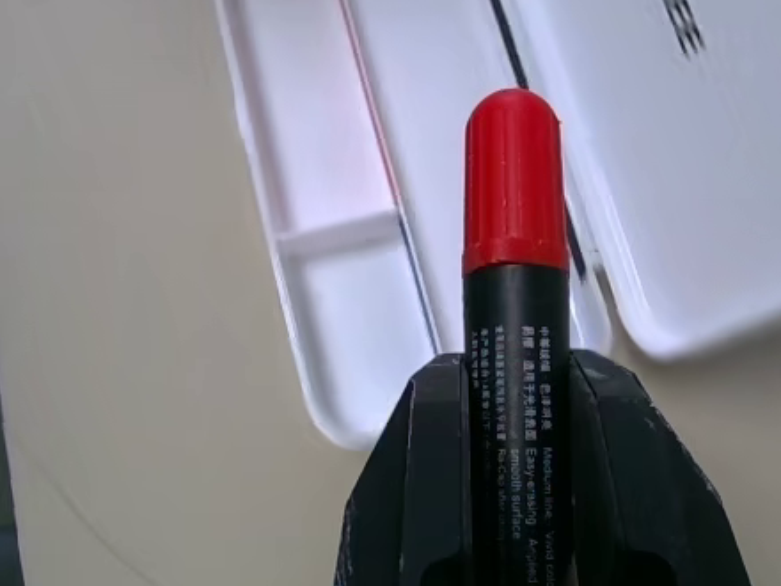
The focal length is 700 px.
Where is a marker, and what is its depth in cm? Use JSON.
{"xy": [517, 256], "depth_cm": 11.9}
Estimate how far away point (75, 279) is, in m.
0.195
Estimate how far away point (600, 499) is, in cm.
9.2
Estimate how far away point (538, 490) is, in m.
0.112
